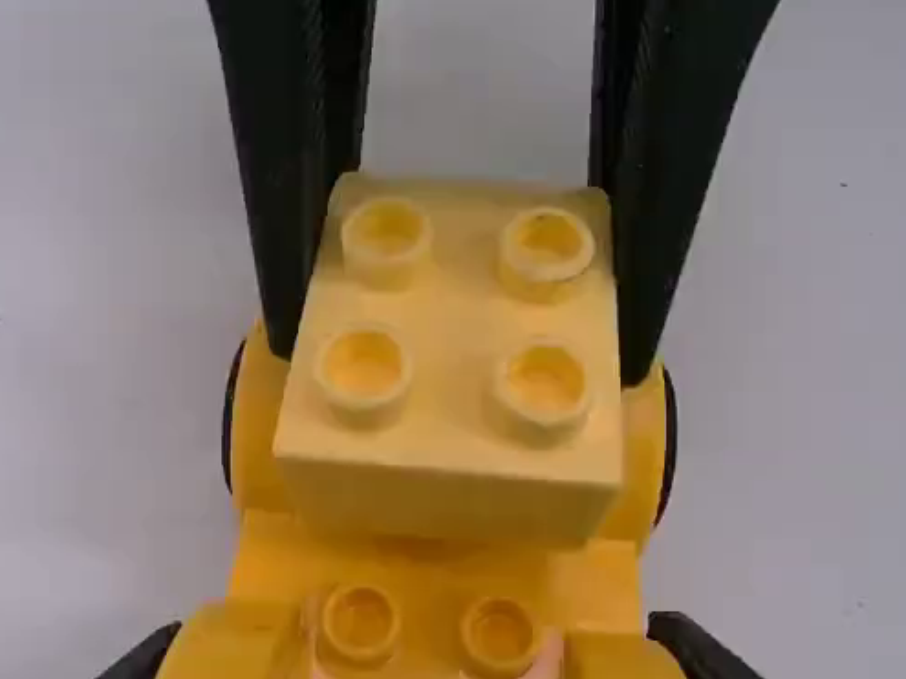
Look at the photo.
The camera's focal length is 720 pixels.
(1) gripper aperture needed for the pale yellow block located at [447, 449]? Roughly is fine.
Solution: 3 centimetres
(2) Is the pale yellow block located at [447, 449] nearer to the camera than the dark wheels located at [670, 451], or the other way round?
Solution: The pale yellow block
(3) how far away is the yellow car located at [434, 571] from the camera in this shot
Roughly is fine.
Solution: 9 centimetres
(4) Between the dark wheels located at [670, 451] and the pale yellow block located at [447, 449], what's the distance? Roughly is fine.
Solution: 4 centimetres
